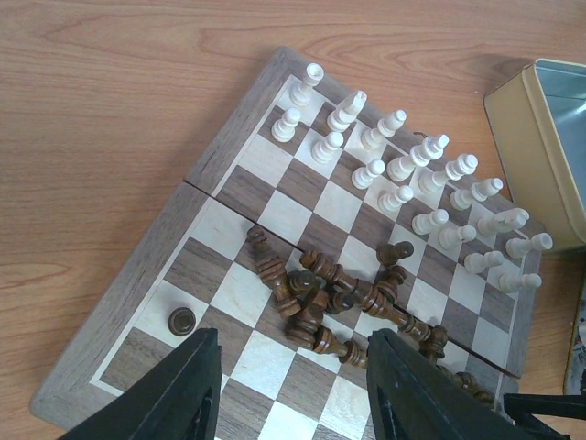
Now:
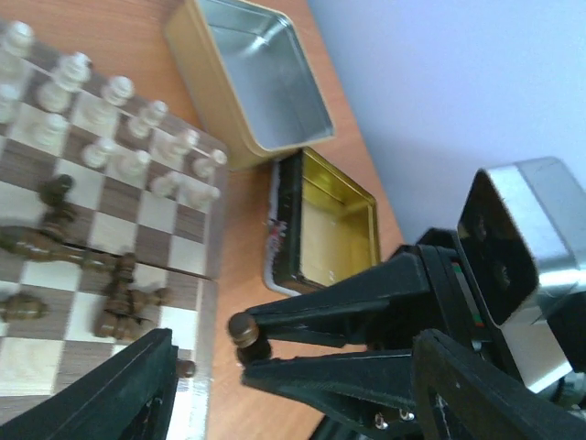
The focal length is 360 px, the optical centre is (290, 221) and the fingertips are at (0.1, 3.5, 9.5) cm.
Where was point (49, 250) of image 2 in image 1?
[383, 308]
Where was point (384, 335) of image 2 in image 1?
out of view
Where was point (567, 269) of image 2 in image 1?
out of view
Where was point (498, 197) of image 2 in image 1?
out of view
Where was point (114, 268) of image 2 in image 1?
[427, 338]
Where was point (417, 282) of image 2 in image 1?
out of view
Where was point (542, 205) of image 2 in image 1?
out of view
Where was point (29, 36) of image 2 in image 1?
[403, 120]
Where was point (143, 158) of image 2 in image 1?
[470, 233]
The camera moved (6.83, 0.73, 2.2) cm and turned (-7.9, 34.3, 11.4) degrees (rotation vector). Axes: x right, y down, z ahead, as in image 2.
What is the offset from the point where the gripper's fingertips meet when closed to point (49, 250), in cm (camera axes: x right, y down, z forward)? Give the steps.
In image 1: (383, 308)
Lens distortion: small
With the camera's turn undone = (383, 308) rotated by (7.9, -34.3, -11.4) degrees = (173, 259)
Disparity in x = 173 - 49 = 124 px
Pixels from centre = 173 - 290 = -117 px
Depth = (focal length * move right - pixels from centre * move ahead) / disparity = (360 * 6.83 - (-117) * 2.2) / 124 = (2458.8 - (-257.4)) / 124 = 2716.2 / 124 = 21.9 cm
Right of the camera = (x - centre x) * depth / focal length = (49 - 290) * 21.9 / 360 = -14.7 cm
Down from the camera = (y - centre y) * depth / focal length = (250 - 221) * 21.9 / 360 = 1.8 cm
Offset = (right, down, depth) - fingertips = (-14.7, 1.8, 21.9) - (0.1, 3.5, 9.5) = (-14.8, -1.7, 12.4) cm
Between the fingers? no
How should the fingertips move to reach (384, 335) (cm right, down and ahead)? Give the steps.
In image 1: out of view, so can't triangulate
Depth by eye: about 17.9 cm
Right of the camera = (x - centre x) * depth / focal length = (384 - 290) * 17.9 / 360 = 4.7 cm
Down from the camera = (y - centre y) * depth / focal length = (335 - 221) * 17.9 / 360 = 5.7 cm
Offset = (right, down, depth) - fingertips = (4.7, 5.7, 17.9) - (0.1, 3.5, 9.5) = (4.6, 2.2, 8.4) cm
Between the fingers? no
